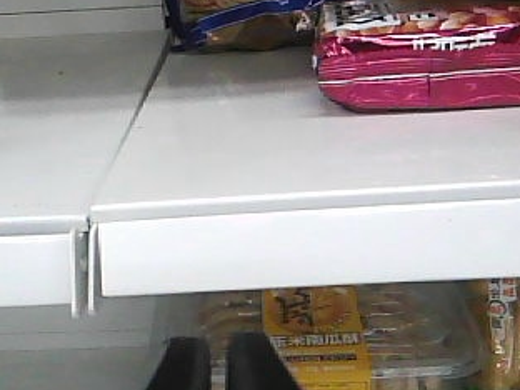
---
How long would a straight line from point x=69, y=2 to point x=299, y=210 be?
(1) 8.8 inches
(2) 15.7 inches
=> (2)
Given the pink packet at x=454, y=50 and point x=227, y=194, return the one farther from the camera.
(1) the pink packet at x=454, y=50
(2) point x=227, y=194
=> (1)
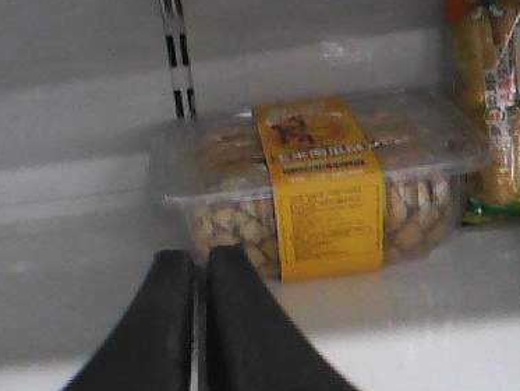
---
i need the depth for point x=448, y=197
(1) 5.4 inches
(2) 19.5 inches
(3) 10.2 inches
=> (2)
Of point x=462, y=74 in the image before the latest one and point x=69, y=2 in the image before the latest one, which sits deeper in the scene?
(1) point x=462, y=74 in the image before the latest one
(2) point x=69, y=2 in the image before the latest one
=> (2)
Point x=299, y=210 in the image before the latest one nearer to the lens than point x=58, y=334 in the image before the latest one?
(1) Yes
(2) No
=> (1)
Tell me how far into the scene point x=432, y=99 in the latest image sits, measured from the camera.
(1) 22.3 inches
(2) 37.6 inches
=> (1)
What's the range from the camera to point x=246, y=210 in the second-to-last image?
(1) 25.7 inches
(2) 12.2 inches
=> (2)
